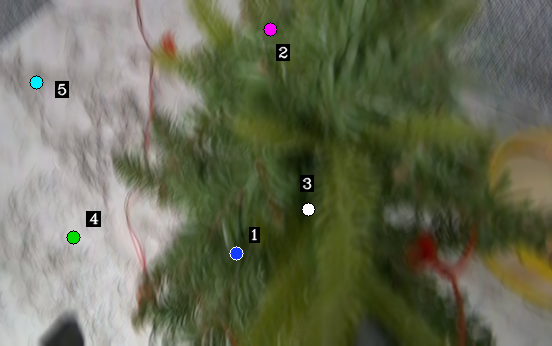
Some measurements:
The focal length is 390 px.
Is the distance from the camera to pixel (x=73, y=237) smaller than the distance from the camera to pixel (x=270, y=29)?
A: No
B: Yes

A

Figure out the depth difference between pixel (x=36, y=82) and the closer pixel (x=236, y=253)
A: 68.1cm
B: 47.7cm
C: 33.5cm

C

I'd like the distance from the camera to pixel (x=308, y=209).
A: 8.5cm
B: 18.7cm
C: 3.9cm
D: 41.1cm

B

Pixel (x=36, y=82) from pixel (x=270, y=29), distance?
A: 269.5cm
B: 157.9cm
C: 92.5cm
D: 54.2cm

D

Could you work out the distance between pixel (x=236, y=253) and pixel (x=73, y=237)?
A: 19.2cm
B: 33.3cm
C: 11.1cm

B

